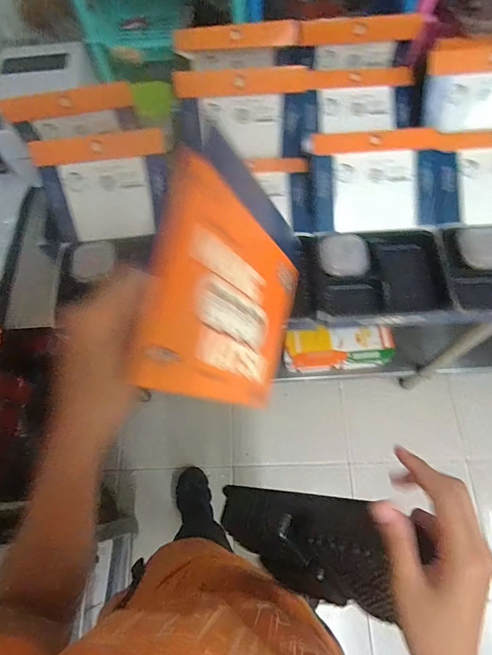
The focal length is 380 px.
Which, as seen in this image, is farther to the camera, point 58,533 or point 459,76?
point 459,76

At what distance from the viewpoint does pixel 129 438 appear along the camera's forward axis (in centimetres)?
125.4

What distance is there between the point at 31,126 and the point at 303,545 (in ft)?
4.096

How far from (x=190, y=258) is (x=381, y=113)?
65.7 centimetres

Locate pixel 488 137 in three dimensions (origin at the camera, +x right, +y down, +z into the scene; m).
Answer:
(0.430, -0.337, 0.679)

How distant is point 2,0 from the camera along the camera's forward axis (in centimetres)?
90.4

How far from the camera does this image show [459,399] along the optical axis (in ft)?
4.407

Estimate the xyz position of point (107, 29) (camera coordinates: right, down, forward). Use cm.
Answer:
(-26.3, -56.8, 72.8)

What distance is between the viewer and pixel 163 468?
1.273m

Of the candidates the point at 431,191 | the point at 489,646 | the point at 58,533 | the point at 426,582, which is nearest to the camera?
the point at 426,582

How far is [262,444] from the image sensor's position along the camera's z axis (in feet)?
4.301

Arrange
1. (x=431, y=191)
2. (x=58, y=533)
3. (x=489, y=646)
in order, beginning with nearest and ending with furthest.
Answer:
(x=58, y=533), (x=431, y=191), (x=489, y=646)

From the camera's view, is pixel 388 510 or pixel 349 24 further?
pixel 349 24

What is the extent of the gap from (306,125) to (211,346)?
0.602 metres

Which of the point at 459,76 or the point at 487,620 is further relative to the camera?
the point at 487,620

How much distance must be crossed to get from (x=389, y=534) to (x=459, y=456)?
1244 mm

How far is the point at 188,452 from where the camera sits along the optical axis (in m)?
1.278

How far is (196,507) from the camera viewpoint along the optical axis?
1.259 meters

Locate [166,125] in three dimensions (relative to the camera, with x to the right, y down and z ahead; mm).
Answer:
(-151, -383, 724)

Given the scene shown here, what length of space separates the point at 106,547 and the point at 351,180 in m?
1.063

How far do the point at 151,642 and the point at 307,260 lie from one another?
56.3 centimetres

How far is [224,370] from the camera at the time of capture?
341mm

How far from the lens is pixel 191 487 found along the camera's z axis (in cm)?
127.2
